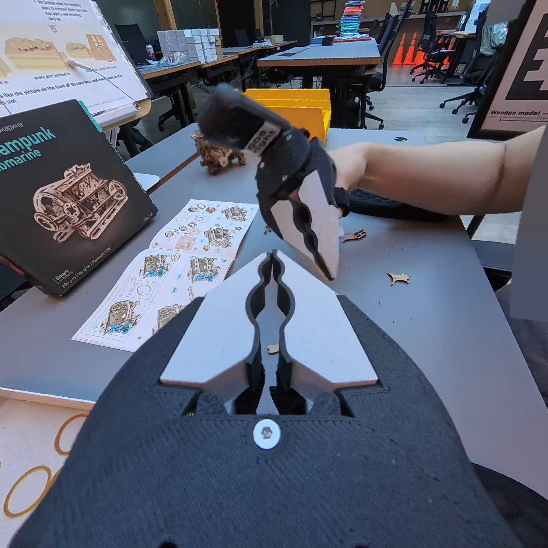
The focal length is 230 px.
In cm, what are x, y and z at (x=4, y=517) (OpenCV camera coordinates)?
(-18.9, 17.1, 16.1)

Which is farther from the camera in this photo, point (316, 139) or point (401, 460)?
point (316, 139)

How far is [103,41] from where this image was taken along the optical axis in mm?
386

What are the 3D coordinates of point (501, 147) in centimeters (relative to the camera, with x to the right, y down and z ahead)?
(30.8, -17.1, 31.2)

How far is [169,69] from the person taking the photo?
6.752ft

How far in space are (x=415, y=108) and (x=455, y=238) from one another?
4704 millimetres

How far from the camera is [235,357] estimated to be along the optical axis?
71mm

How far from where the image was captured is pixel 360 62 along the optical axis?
1355 millimetres

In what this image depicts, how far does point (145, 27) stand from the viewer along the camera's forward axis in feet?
14.701

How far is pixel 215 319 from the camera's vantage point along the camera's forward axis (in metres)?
0.085

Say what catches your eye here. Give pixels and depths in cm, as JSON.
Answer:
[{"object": "yellow bin", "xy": [296, 109], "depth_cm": 52.1}, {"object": "partly built wooden model", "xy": [220, 154], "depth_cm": 50.9}, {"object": "black model box", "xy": [68, 195], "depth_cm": 28.8}, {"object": "open instruction booklet", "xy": [177, 275], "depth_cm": 30.9}, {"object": "grey table", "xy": [415, 326], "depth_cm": 25.2}]

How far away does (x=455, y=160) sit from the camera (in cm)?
30.9

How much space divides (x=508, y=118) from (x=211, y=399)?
95.8 centimetres

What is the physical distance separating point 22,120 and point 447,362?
0.513m

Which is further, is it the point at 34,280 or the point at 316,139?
the point at 34,280

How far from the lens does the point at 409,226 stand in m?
0.373

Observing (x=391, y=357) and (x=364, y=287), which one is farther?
(x=364, y=287)

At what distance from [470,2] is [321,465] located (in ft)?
28.871
